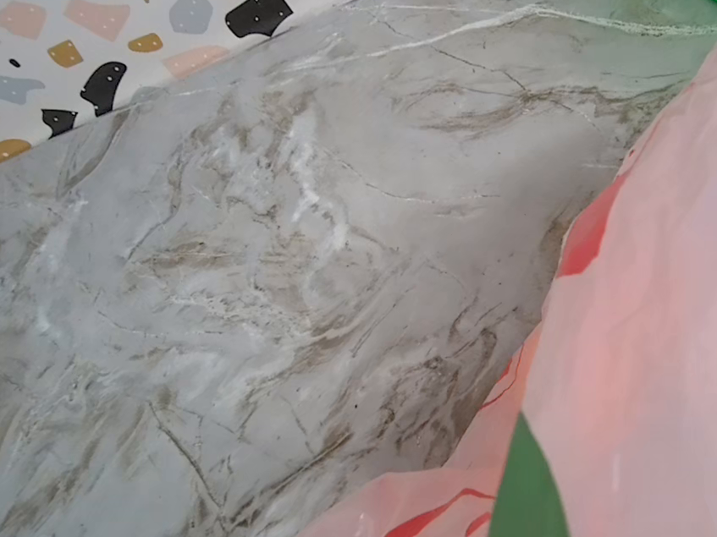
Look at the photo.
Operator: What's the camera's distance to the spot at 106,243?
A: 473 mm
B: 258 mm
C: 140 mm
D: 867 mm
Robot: A
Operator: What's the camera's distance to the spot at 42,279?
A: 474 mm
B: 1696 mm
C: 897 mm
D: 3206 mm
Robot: A
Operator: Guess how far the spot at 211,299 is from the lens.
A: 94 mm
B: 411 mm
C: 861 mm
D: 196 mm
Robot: B
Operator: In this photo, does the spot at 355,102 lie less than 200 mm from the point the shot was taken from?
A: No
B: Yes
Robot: A
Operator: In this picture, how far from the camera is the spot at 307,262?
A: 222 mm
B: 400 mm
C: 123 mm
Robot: B
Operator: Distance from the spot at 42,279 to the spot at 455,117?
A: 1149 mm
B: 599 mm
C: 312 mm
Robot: C
